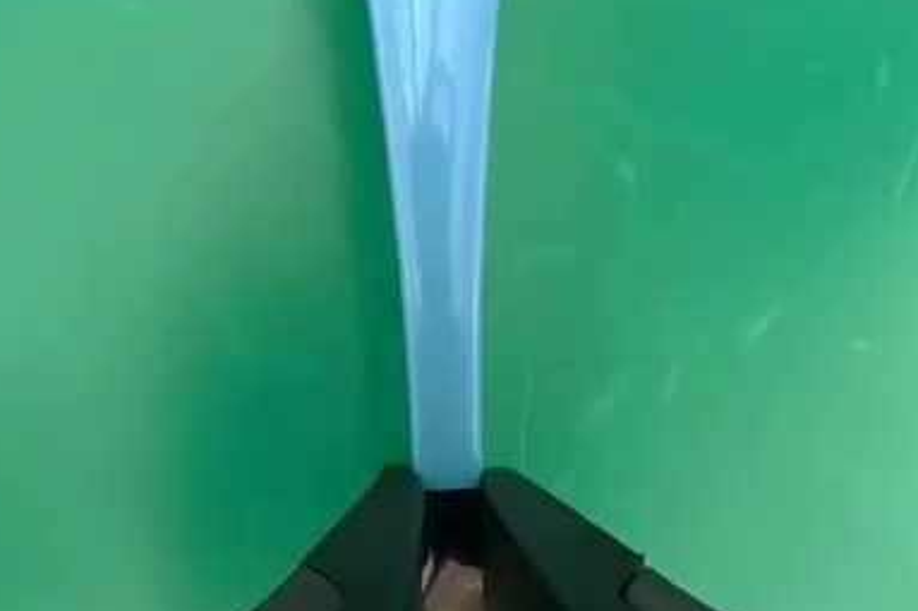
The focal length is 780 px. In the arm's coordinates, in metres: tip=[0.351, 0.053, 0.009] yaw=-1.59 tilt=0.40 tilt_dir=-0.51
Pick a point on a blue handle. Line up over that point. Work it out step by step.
Blue handle: pixel (451, 466)
Going straight down, the gripper lands at: (439, 493)
Offset right in the picture ≈ -0.001 m
Offset up in the picture ≈ 0.006 m
Picture right, in the arm's axes = (cos(yaw), sin(yaw)) = (cos(-1.59), sin(-1.59)) = (-0.019, -1.000)
Picture up, in the arm's axes = (-sin(yaw), cos(yaw)) = (1.000, -0.019)
Move = offset right × picture right + offset up × picture up = -0.001 × (-0.019, -1.000) + 0.006 × (1.000, -0.019) = (0.006, 0.001) m
New position = tip + move = (0.351, 0.053) + (0.006, 0.001) = (0.357, 0.054) m
Distance to move = √(0.006² + 0.001²) = 0.006 m
Lined up already (within 0.02 m)? 0.006 < 0.02, so yes
